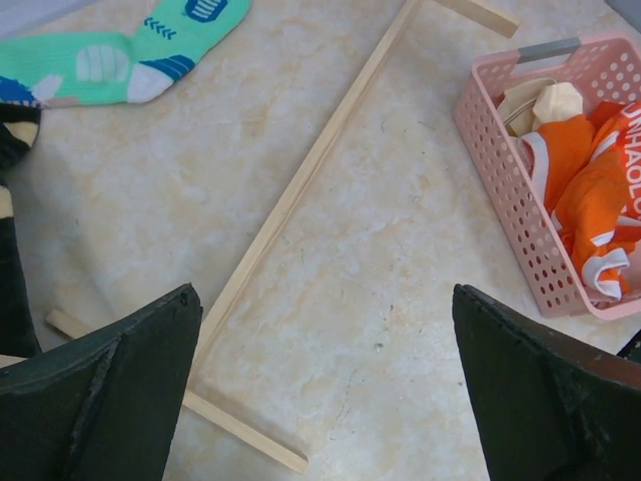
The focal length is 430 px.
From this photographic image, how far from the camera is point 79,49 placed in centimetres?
47.9

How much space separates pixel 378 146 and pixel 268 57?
17.8 centimetres

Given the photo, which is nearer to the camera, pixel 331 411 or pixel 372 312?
pixel 331 411

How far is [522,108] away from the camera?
0.514 meters

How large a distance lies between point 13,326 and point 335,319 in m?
0.271

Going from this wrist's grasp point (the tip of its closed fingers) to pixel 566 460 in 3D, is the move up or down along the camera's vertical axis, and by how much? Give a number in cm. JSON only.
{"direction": "down", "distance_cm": 2.1}

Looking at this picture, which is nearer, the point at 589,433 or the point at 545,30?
the point at 589,433

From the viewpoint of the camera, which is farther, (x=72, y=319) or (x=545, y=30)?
(x=545, y=30)

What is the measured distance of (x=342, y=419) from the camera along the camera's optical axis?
0.412 meters

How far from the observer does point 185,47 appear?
0.519 metres

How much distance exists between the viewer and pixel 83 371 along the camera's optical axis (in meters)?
0.079

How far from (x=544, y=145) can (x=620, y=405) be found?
457 millimetres

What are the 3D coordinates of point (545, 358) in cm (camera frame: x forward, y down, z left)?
(8.6, 2.4, -4.5)

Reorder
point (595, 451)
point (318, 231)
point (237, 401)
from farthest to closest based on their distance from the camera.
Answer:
point (318, 231), point (237, 401), point (595, 451)

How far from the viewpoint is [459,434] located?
417 mm

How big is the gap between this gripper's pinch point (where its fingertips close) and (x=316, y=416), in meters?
0.300

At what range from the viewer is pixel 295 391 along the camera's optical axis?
41.6 centimetres

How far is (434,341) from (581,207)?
7.72 inches

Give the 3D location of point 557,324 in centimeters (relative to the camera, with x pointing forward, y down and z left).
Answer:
(46.2, 9.0, -25.6)

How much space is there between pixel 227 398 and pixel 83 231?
225 mm

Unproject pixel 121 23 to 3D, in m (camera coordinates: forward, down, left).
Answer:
(0.532, -0.267, 0.245)

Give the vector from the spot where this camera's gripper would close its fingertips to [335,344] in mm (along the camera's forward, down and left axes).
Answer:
(285, 85, -13)

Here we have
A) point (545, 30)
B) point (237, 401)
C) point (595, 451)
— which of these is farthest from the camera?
point (545, 30)

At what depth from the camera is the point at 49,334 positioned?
0.411 metres

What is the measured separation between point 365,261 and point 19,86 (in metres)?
0.426

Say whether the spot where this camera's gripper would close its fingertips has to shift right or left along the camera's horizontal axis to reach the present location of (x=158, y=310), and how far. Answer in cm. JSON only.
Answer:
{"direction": "left", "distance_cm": 4.5}

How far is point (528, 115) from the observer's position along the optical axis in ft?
1.688
